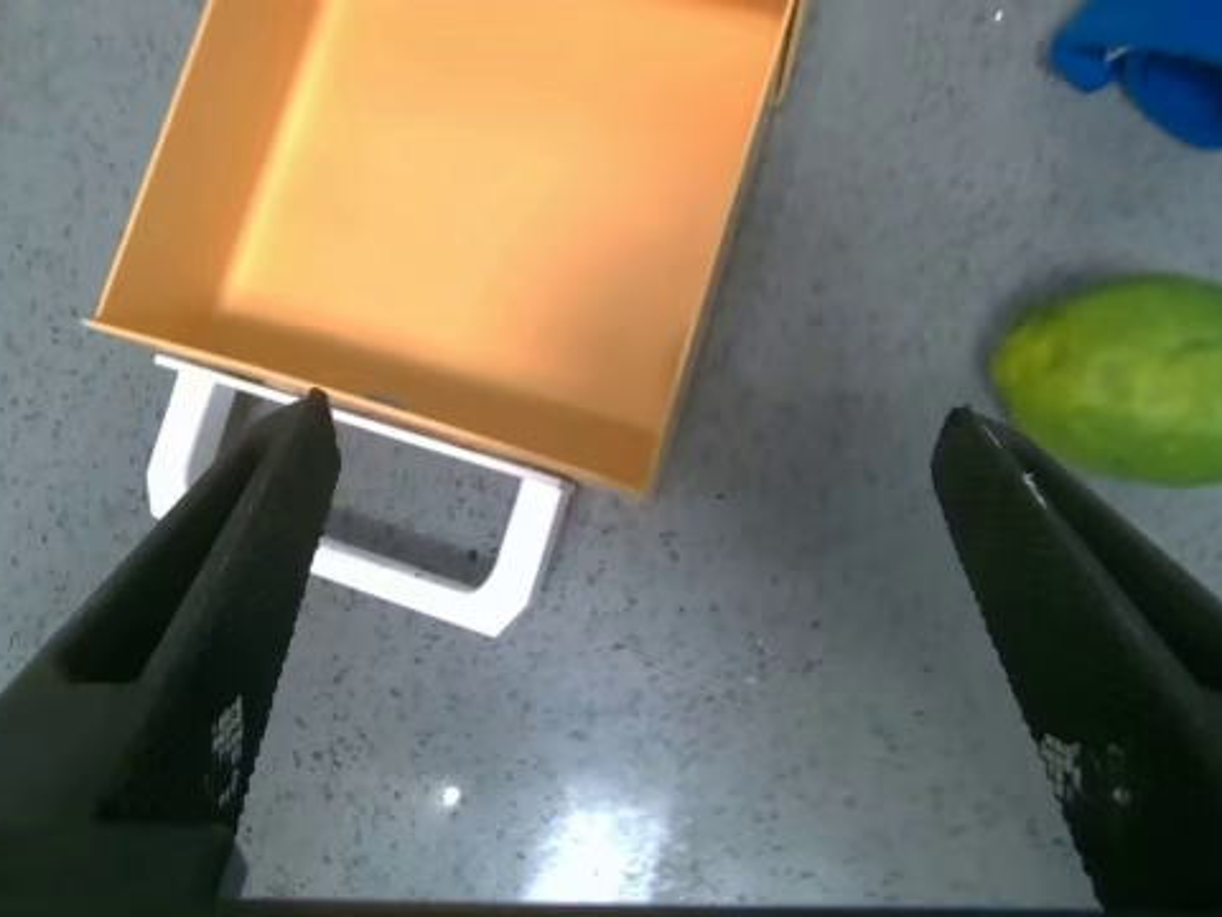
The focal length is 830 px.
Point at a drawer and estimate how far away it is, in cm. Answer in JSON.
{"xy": [451, 230], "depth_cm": 32.7}
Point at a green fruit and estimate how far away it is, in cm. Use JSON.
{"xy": [1151, 383], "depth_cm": 23.3}
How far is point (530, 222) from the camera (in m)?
0.32
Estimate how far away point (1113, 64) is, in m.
0.29
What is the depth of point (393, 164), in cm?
33.3
